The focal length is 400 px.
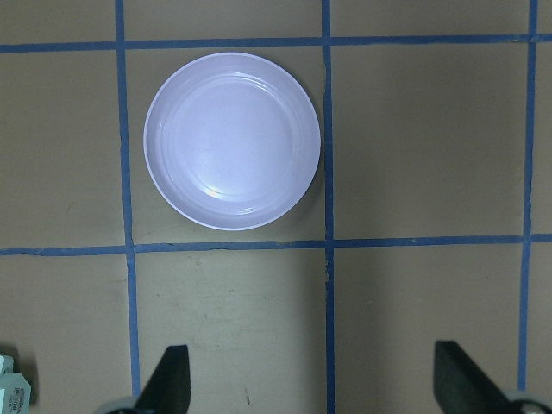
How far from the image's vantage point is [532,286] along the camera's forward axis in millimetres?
495

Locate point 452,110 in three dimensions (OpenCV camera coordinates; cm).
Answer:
(20.8, -11.7, 47.9)

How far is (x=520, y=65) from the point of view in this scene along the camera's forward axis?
0.48 metres

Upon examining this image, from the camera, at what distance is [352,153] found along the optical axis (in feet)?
1.58

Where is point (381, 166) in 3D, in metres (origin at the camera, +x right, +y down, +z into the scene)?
(0.125, -0.050, 0.483)

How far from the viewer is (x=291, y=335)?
49.7 cm

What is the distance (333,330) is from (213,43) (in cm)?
37.6

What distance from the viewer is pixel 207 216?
46.7cm

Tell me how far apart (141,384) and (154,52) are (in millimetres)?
406

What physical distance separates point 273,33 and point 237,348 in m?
0.39

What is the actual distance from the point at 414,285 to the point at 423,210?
0.09 m

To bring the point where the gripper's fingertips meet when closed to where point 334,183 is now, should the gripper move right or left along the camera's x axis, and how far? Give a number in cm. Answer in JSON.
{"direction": "right", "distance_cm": 5.5}

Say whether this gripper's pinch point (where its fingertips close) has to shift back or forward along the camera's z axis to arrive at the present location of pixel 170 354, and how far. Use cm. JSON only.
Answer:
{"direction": "back", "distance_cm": 2.1}

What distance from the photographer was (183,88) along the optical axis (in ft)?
1.51

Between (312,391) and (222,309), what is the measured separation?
0.15 metres

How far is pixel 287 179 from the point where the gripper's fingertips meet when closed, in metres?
0.33

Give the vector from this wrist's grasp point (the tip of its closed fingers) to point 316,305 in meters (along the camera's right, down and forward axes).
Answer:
(0.035, 0.063, 0.334)

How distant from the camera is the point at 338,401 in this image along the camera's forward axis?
503 millimetres

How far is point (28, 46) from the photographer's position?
0.47 m

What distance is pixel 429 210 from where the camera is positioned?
1.598 ft

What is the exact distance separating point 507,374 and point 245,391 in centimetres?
33.1

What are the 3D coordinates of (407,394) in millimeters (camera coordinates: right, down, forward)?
(163, 234, 504)
